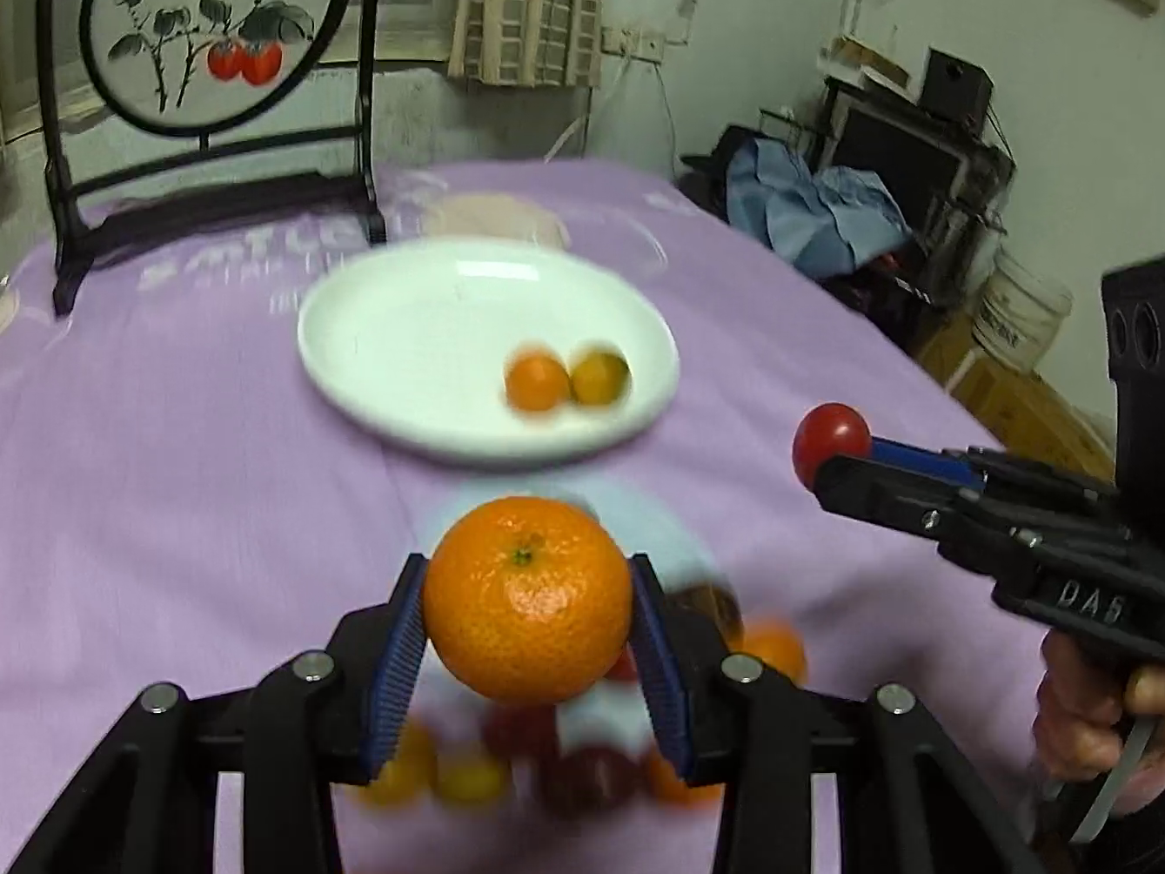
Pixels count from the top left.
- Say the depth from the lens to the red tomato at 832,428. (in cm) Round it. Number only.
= 14
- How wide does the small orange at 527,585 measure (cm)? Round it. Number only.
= 4
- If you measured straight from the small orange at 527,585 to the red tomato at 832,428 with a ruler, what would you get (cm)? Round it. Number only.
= 11
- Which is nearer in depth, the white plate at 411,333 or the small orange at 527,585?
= small orange
